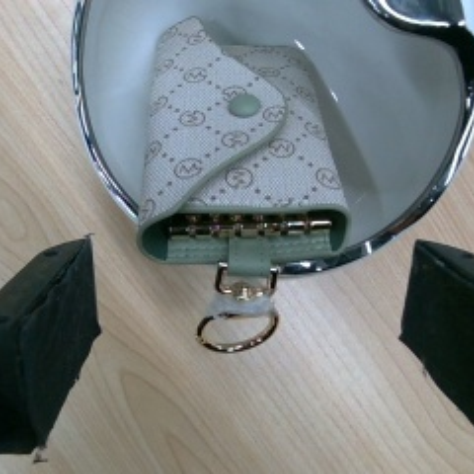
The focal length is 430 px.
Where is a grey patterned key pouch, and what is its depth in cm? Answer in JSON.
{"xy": [243, 210], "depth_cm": 12.3}
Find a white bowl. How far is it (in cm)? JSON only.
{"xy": [395, 50], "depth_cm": 14.7}
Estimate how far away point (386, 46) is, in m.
0.15
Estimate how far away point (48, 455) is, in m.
0.21
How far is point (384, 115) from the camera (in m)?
0.16
